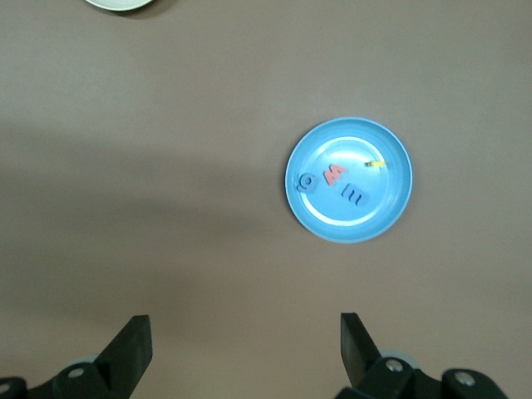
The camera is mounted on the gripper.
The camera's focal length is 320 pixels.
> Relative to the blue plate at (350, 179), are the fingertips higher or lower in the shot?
lower
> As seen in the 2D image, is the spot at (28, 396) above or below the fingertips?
below
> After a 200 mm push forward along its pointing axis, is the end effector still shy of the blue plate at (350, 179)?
yes
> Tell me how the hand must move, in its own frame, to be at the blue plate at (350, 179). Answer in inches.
right by 5.8, up by 2.0, forward by 14.3
